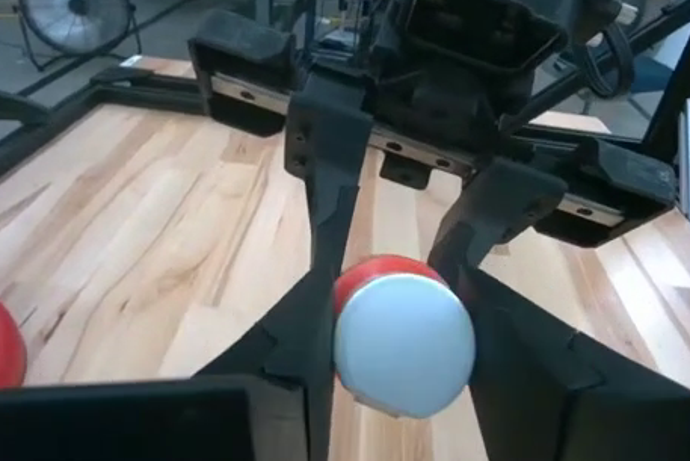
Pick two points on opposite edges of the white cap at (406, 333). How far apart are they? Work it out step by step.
Real span ≈ 2.5 cm
Opposite edges: (395, 415), (414, 276)
Span in the image = √((414 - 395)² + (415 - 276)²) = 140 px
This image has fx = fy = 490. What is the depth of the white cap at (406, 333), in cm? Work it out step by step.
Distance = focal length × real span / span in the image = 490 × 2.5 / 140 = 8.8 cm
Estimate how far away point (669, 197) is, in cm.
17.4
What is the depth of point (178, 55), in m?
3.11
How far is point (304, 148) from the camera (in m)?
0.18
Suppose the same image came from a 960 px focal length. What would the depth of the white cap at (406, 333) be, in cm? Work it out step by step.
Distance = focal length × real span / span in the image = 960 × 2.5 / 140 = 17.1 cm
